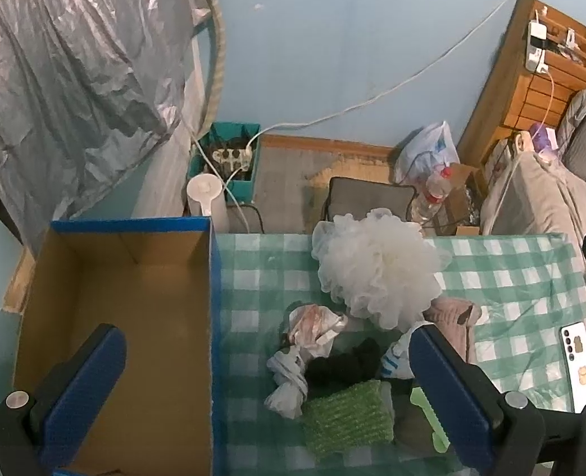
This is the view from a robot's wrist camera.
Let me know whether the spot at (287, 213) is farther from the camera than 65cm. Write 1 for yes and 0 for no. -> 1
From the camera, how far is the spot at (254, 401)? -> roughly 37.9cm
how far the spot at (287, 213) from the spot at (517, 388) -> roughly 110.2cm
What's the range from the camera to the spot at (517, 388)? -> roughly 39.4cm
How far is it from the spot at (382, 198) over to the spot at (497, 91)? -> roughly 68.2cm
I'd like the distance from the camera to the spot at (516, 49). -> roughly 91.4cm
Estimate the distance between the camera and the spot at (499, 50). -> roughly 102.6cm
